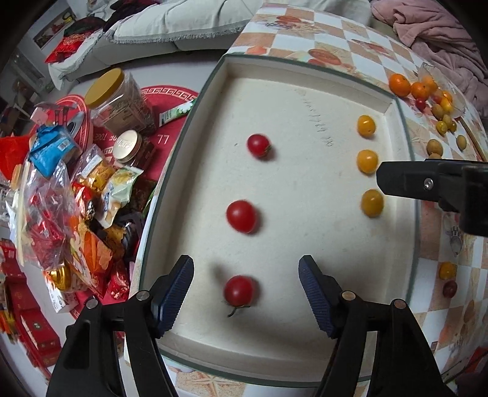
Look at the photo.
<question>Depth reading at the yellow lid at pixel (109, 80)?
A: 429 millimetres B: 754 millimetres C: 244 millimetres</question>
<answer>C</answer>
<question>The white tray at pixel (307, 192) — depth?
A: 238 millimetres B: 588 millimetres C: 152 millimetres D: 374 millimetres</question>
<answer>C</answer>
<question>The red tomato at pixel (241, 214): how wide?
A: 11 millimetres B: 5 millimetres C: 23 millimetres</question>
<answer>C</answer>
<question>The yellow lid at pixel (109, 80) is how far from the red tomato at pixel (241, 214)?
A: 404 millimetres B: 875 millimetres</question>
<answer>A</answer>
